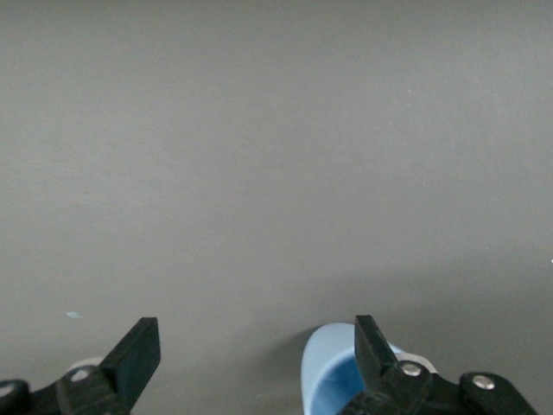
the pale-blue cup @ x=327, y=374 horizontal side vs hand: right
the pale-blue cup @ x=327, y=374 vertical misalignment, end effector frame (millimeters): down by 55
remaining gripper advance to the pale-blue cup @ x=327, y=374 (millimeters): 59
